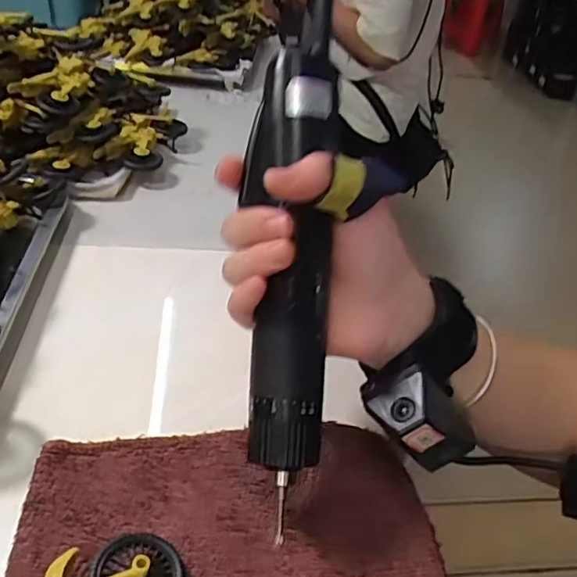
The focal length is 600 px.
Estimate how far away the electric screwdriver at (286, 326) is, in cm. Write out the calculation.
Edge pixels: (295, 44), (276, 543)
Physical size across the line of sight ≈ 23.5 cm
Size in the image = sqrt((295 - 276)^2 + (543 - 44)^2) = 499 px
Depth = focal length * physical size / size in the image = 600 * 23.5 / 499 = 28.3 cm
